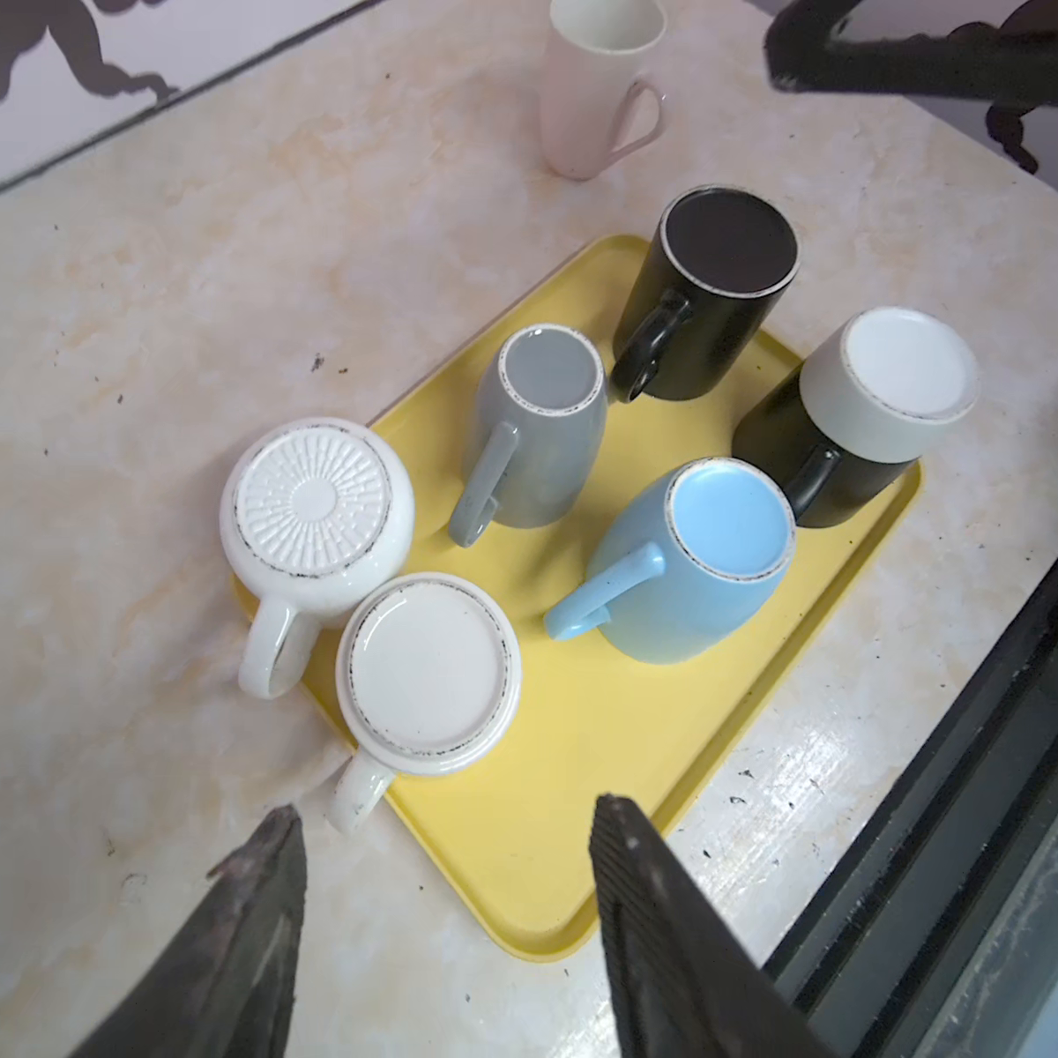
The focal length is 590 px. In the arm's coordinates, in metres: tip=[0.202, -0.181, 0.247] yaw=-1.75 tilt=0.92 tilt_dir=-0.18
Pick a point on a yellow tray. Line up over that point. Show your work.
Yellow tray: pixel (622, 725)
Going straight down, the gripper lands at: (447, 824)
Error right in the image ≈ 0.096 m
Error up in the image ≈ 0.046 m
Image right, in the arm's axes = (cos(yaw), sin(yaw)) = (cos(-1.75), sin(-1.75)) = (-0.178, -0.984)
Image up, in the arm's axes = (-sin(yaw), cos(yaw)) = (0.984, -0.178)
Move = error right · image right + error up · image up = 0.096 · (-0.178, -0.984) + 0.046 · (0.984, -0.178) = (0.028, -0.103) m
New position = tip + move = (0.202, -0.181) + (0.028, -0.103) = (0.230, -0.284) m
Length of the move = √(0.028² + (-0.103)²) = 0.107 m
Lined up already (within 0.02 m)? 0.107 ≥ 0.02, so no
